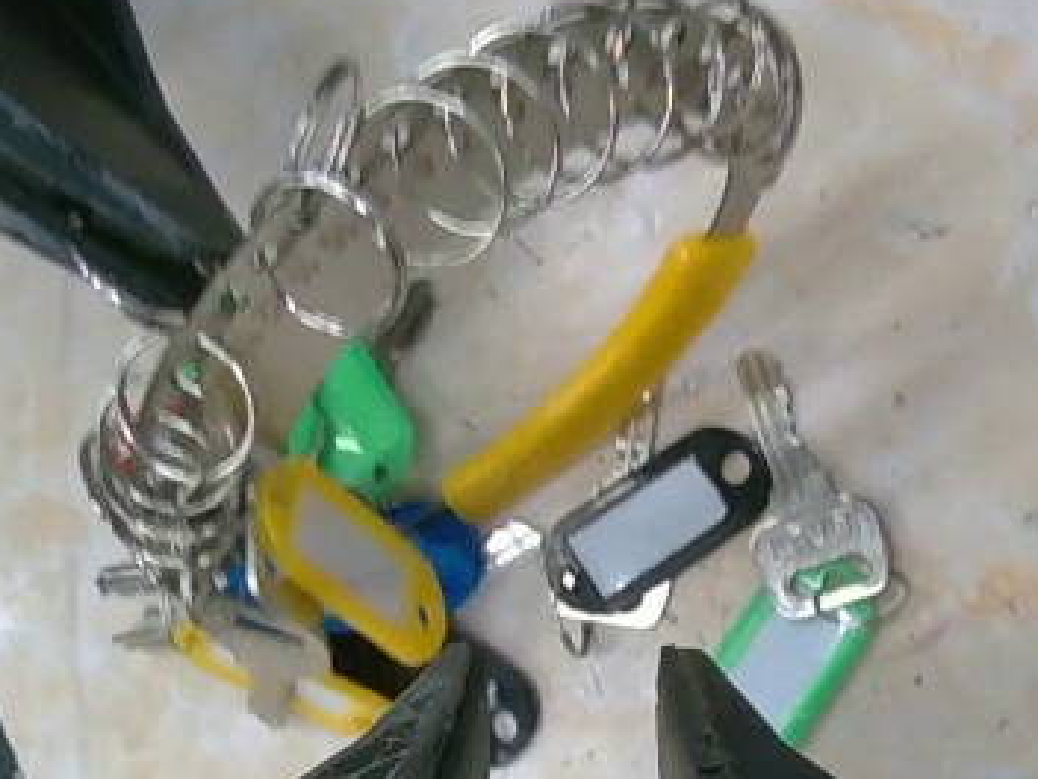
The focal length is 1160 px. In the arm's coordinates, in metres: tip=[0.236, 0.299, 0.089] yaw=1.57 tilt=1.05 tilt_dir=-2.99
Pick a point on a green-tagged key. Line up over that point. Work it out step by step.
Green-tagged key: at (788, 665)
Spot straight below the gripper: (682, 677)
Gap right in the picture ≈ 0.021 m
Gap up in the picture ≈ 0.002 m
Picture right, in the arm's axes = (cos(yaw), sin(yaw)) = (cos(1.57), sin(1.57)) = (0.001, 1.000)
Picture up, in the arm's axes = (-sin(yaw), cos(yaw)) = (-1.000, 0.001)
Move = gap right × picture right + gap up × picture up = 0.021 × (0.001, 1.000) + 0.002 × (-1.000, 0.001) = (-0.002, 0.021) m
Target = tip + move = (0.236, 0.299) + (-0.002, 0.021) = (0.234, 0.320) m
Length of the move = √((-0.002)² + 0.021²) = 0.021 m
Lined up before moving (within 0.02 m)? 0.021 ≥ 0.02, so no
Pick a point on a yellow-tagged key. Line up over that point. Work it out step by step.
Yellow-tagged key: at (328, 544)
Spot straight below the gripper: (682, 677)
Gap right in the picture ≈ -0.044 m
Gap up in the picture ≈ 0.019 m
Picture right, in the arm's axes = (cos(yaw), sin(yaw)) = (cos(1.57), sin(1.57)) = (0.001, 1.000)
Picture up, in the arm's axes = (-sin(yaw), cos(yaw)) = (-1.000, 0.001)
Move = gap right × picture right + gap up × picture up = -0.044 × (0.001, 1.000) + 0.019 × (-1.000, 0.001) = (-0.019, -0.044) m
Target = tip + move = (0.236, 0.299) + (-0.019, -0.044) = (0.217, 0.255) m
Length of the move = √((-0.019)² + (-0.044)²) = 0.048 m
Lined up before moving (within 0.02 m)? 0.048 ≥ 0.02, so no
